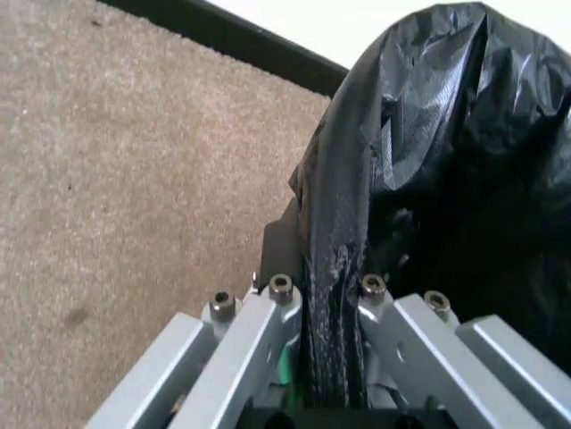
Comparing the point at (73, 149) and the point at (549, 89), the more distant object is the point at (73, 149).
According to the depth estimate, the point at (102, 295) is 27.3 centimeters from the camera.
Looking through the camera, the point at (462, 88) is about 14.3 centimeters away.
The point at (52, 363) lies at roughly 24.2 centimeters from the camera.
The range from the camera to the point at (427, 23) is 13.6 centimeters.
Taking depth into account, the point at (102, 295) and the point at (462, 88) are 31.1 centimeters apart.
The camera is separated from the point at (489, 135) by 15.2 centimeters.
